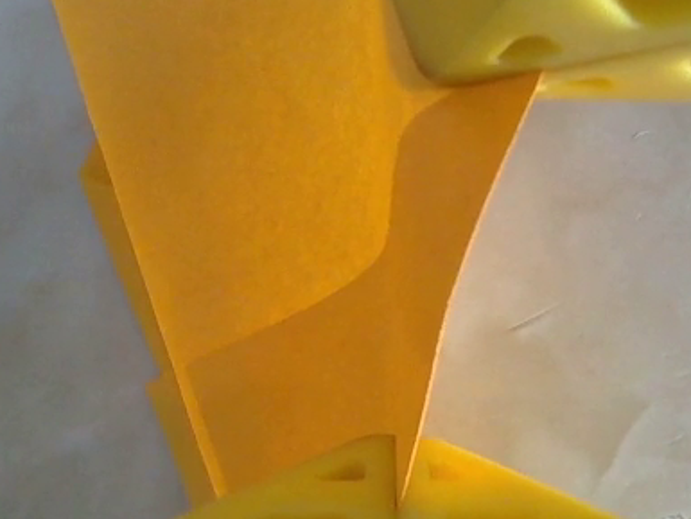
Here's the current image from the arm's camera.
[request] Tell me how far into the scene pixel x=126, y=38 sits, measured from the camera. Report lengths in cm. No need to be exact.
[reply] about 14cm
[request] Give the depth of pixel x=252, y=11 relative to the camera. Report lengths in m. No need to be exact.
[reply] about 0.14m
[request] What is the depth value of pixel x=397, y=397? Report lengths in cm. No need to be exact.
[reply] about 12cm
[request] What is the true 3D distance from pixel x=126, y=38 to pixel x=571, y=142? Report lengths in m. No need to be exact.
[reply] about 0.09m
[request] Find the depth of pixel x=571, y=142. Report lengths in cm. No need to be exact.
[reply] about 13cm
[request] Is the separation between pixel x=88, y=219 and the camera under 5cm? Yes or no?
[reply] no
